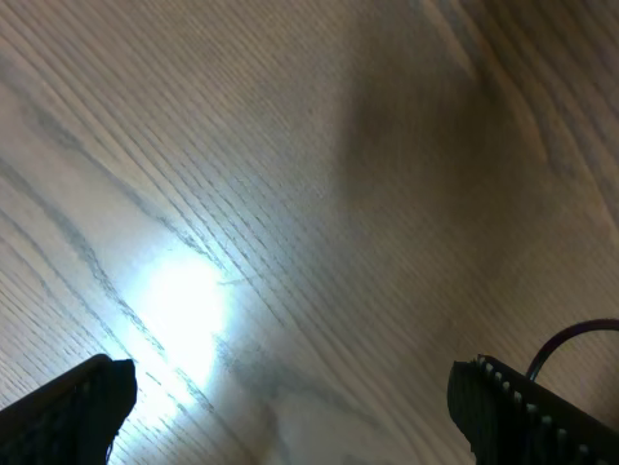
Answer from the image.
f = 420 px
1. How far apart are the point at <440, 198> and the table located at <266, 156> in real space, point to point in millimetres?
Roughly 105 mm in a straight line.
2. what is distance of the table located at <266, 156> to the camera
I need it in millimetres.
245 mm, roughly.
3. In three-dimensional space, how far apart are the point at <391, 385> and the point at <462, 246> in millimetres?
Straight line: 99 mm.
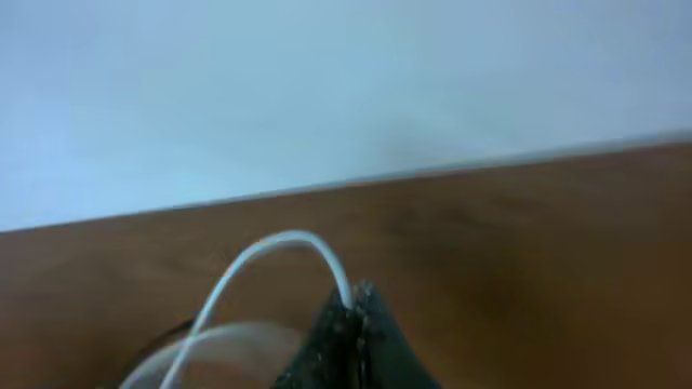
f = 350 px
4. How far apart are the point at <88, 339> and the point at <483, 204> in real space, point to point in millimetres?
Roughly 574 mm in a straight line.
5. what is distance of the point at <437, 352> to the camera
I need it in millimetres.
390 mm, roughly.
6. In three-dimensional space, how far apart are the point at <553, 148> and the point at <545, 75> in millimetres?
Straight line: 140 mm.
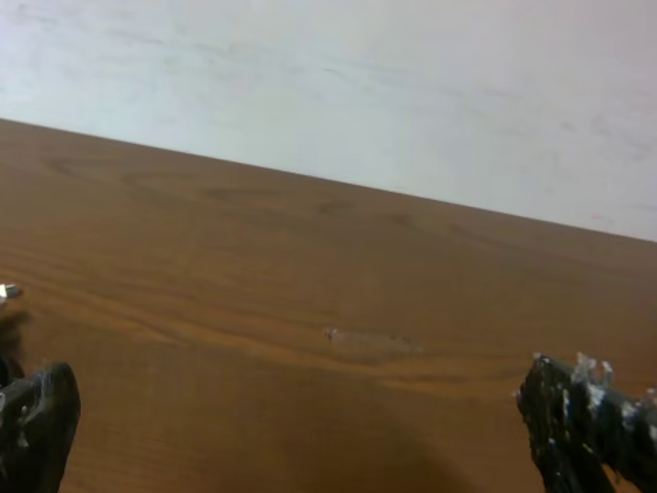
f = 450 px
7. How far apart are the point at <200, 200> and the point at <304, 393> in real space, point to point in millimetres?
Roughly 278 mm in a straight line.
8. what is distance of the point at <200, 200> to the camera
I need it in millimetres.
497 mm, roughly.
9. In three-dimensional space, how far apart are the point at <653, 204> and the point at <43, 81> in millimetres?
Straight line: 832 mm.
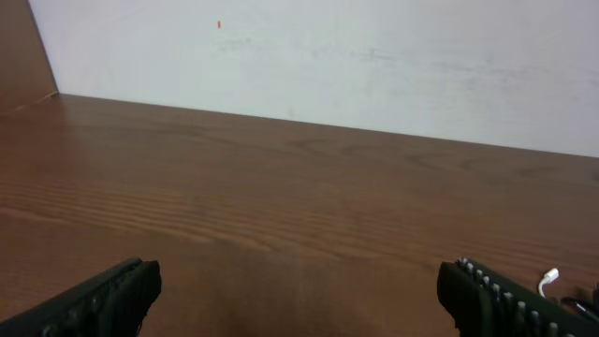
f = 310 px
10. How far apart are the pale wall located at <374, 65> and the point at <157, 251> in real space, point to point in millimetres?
Roughly 459 mm in a straight line.
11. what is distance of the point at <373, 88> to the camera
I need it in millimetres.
572 mm, roughly.
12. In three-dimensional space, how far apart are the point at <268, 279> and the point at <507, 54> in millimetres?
Straight line: 548 mm.
